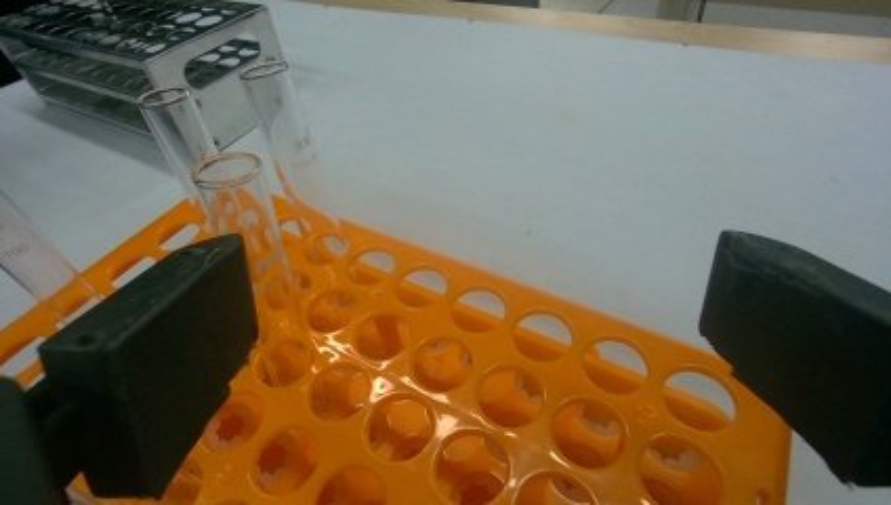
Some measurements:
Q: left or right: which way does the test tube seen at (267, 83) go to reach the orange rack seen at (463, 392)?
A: right
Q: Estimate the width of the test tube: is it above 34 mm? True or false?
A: false
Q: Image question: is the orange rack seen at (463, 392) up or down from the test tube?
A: down
